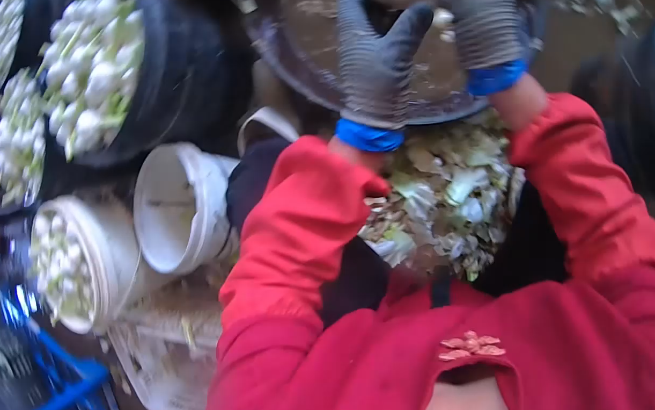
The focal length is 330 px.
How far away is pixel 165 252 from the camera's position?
704mm

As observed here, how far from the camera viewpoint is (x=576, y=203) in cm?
24.0

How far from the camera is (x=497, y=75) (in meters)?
0.24

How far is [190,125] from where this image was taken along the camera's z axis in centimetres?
62.2

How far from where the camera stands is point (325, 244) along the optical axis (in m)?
0.30

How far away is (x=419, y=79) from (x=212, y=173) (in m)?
0.45

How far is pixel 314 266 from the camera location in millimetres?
305

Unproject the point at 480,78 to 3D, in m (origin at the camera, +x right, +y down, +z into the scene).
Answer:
(0.141, -0.110, 0.261)

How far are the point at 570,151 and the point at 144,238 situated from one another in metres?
0.79

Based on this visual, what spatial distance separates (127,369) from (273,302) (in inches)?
34.63

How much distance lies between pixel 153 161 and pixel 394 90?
598 millimetres

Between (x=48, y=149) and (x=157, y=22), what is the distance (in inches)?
15.97

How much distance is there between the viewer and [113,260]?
609 millimetres

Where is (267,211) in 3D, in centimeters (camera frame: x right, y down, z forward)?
(-5.6, 0.6, 30.6)

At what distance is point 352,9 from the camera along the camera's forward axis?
25.3 cm

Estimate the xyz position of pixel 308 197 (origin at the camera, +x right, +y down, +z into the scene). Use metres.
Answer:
(-0.017, -0.006, 0.297)

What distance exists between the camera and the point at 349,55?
26.2cm
